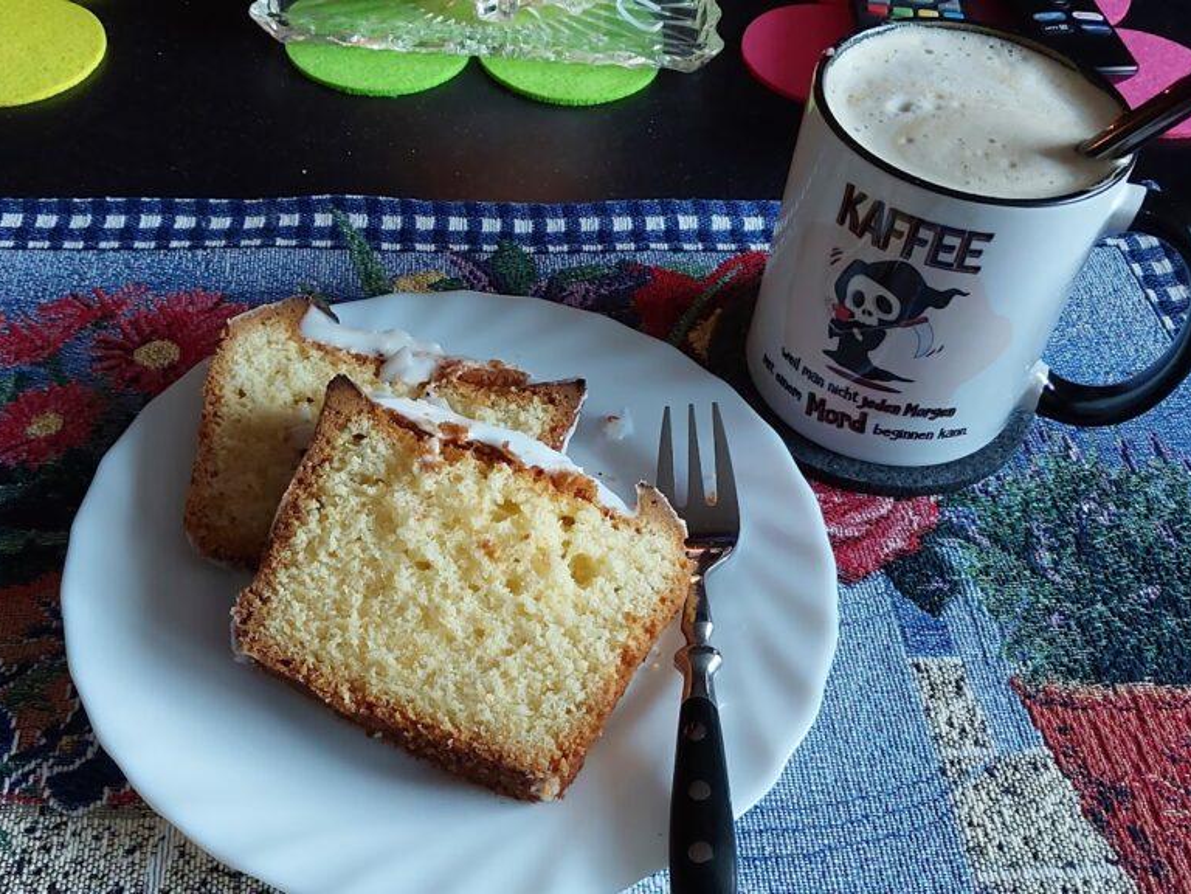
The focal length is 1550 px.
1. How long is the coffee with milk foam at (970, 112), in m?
Around 0.077 m long.
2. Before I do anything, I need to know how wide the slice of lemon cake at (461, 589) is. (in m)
I'd put it at 0.094 m.
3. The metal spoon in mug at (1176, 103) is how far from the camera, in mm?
Around 352 mm.
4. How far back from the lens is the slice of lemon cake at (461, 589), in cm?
It's 37.3 cm away.
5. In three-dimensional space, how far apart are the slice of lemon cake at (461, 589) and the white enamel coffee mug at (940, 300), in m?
Around 0.138 m, point to point.
